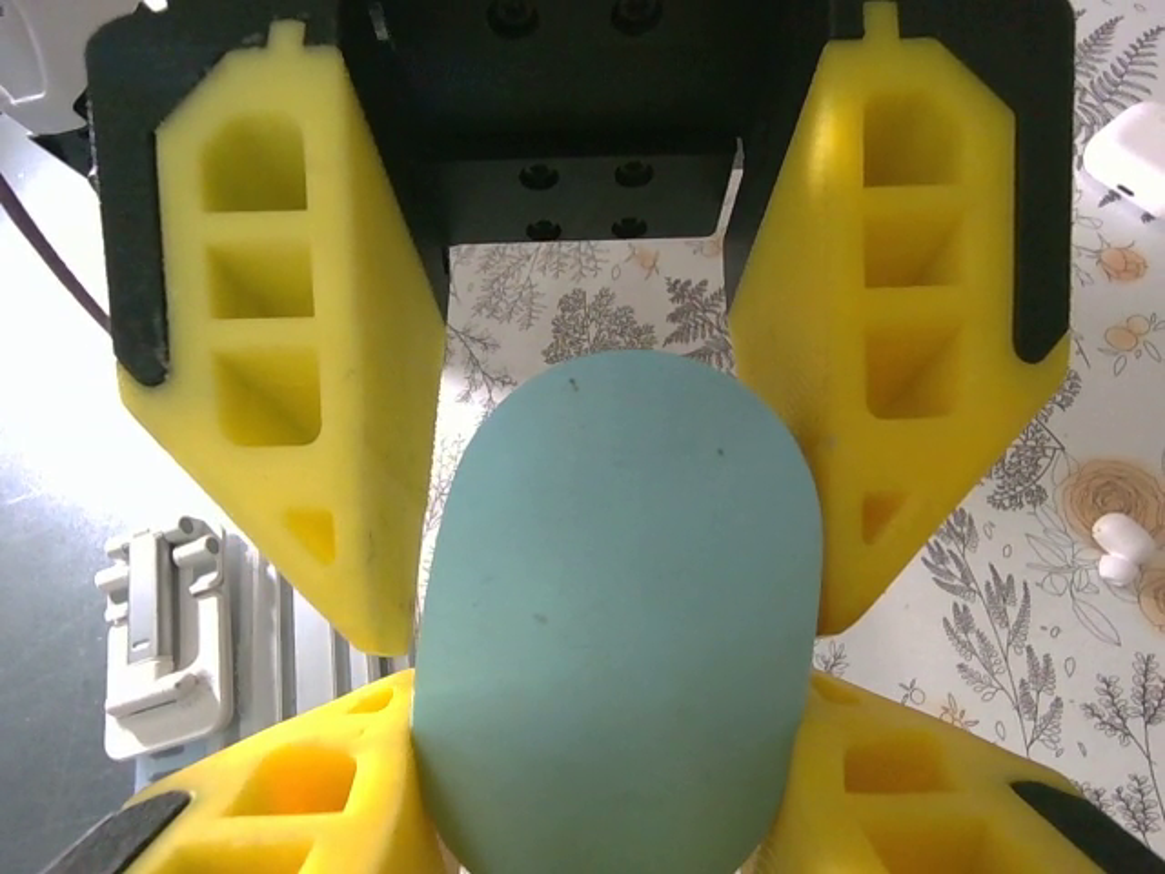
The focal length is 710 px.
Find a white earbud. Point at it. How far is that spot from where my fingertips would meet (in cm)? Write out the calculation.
Where the fingertips would meet: pixel (596, 707), depth ≈ 9.3 cm
White earbud: pixel (1118, 536), depth ≈ 27.4 cm
Forward = object depth − fingertip depth = 27.4 − 9.3 = 18.1 cm
Right of the fingertips ≈ 20.6 cm
Down from the fingertips ≈ 0.3 cm
Distance = √(forward² + right² + down²) = √(18.1² + 20.6² + 0.3²) = 27.4 cm
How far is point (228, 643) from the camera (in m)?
0.349
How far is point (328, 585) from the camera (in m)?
0.073
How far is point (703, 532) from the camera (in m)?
0.069
